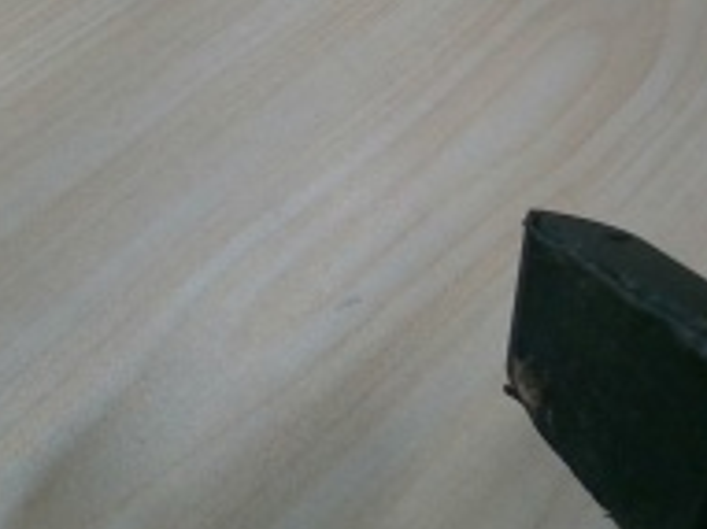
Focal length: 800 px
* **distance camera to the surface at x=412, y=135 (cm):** 15.8
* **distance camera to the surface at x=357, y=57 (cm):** 16.7
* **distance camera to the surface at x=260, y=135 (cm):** 15.2
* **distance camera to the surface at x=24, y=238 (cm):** 13.2
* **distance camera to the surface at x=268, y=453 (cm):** 12.3
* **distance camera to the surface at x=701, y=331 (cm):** 7.7
